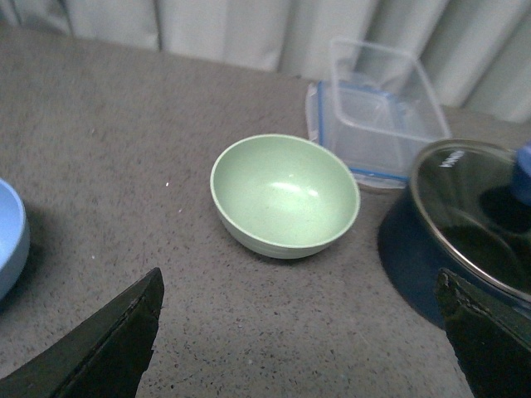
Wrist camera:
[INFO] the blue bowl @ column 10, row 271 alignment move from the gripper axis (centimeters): 18.4 to the left and 8.4 down
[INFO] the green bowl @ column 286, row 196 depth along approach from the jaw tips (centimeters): 23.9
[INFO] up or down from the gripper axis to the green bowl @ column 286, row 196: down
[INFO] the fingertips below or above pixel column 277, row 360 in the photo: above
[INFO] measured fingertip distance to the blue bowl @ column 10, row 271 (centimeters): 22.3
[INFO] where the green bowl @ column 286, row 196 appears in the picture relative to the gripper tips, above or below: above
